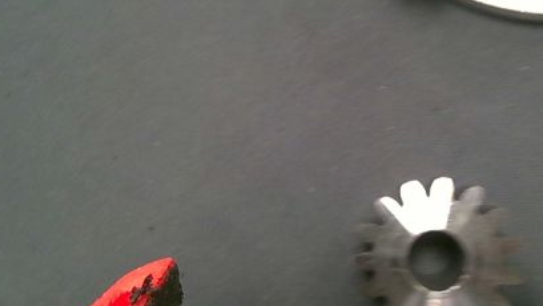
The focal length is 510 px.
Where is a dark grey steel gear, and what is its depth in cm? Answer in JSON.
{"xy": [435, 261], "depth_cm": 13.7}
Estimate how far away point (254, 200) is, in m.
0.151
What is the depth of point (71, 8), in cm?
15.9
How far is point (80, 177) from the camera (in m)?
0.155
